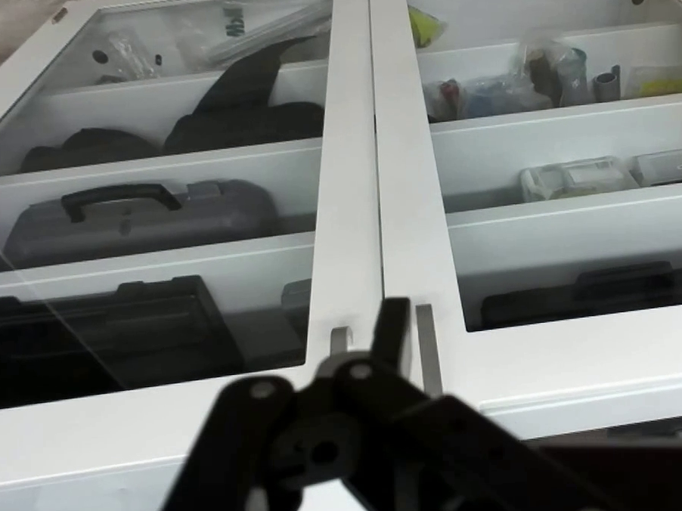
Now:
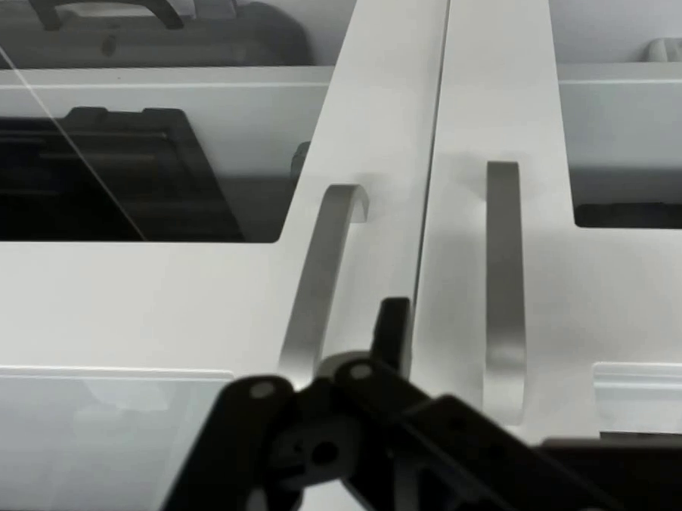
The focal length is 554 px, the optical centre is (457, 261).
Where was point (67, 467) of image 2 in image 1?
out of view
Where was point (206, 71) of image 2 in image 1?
[216, 247]
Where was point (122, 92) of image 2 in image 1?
[155, 270]
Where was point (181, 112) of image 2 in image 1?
[199, 276]
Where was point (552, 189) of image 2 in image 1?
[452, 312]
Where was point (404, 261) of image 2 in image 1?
hidden
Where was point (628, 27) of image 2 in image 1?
[503, 164]
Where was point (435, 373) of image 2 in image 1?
hidden
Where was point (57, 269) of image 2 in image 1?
[179, 401]
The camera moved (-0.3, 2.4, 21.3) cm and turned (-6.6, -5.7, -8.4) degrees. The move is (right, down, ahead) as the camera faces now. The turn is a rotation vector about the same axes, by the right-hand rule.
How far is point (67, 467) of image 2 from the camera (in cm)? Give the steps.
Match in image 1: out of view, so can't triangulate
Estimated depth ≈ 34.0 cm
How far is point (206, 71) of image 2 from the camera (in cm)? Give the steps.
Match in image 1: (216, 247)
Lens distortion: small
Corrected for the turn = (216, 247) rotated by (6.6, 5.7, 8.4) degrees = (285, 154)
Parallax in y = 154 - 71 = 83 px
Pixels from centre = 154 - 261 = -107 px
Depth = (focal length · move down - pixels from centre · move ahead) / parallax = (554 · 2.4 - (-107) · 21.3) / 83 = (1329.6 - (-2279.1)) / 83 = 3608.7 / 83 = 43.5 cm
